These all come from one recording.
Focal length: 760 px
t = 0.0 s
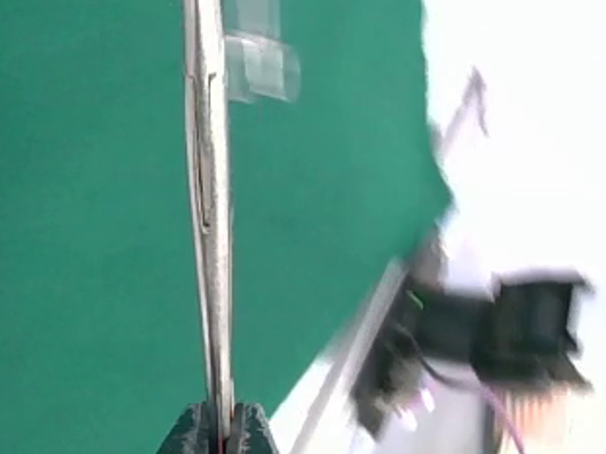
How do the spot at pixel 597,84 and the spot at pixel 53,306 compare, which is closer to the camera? the spot at pixel 53,306
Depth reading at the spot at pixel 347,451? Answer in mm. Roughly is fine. around 544 millimeters
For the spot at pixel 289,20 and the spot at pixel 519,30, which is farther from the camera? the spot at pixel 519,30
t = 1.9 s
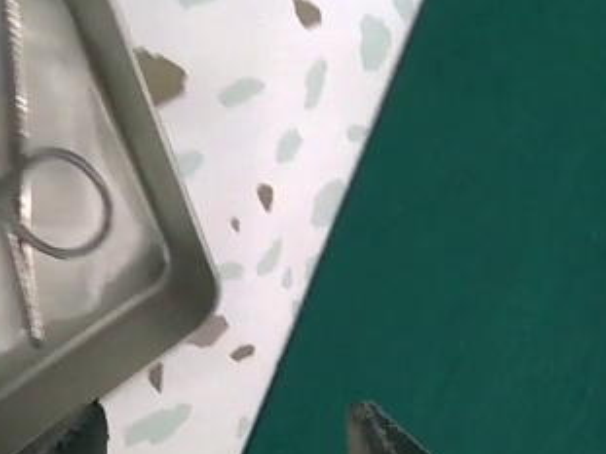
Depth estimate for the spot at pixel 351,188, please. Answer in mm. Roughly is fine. around 279 millimeters
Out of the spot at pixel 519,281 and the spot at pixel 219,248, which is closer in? the spot at pixel 219,248
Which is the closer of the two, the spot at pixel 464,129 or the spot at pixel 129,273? the spot at pixel 129,273
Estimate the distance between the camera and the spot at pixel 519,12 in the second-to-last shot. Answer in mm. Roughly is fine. around 725 millimeters
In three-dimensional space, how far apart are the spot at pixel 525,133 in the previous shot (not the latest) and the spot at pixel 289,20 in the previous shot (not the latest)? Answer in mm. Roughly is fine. around 488 millimeters
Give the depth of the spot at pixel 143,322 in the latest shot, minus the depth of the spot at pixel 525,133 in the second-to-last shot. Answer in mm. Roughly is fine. -584 millimeters
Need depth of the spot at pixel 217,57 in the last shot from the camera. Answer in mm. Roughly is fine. around 226 millimeters
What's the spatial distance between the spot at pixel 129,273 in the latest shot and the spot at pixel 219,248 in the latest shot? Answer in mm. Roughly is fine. around 33 millimeters
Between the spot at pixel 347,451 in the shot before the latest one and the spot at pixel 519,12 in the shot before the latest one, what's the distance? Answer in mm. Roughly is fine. around 436 millimeters
